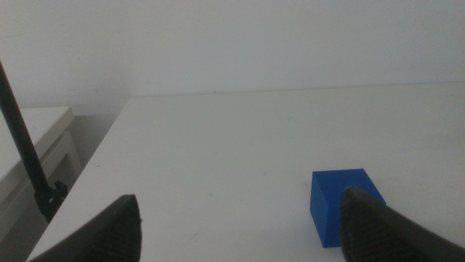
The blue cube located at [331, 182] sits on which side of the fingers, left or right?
Right.

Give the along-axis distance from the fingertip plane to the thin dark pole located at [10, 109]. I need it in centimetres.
About 29.6cm.

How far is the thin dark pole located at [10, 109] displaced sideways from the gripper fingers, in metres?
Left 0.279m.

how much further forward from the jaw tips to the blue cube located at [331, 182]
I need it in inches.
About 6.5in.

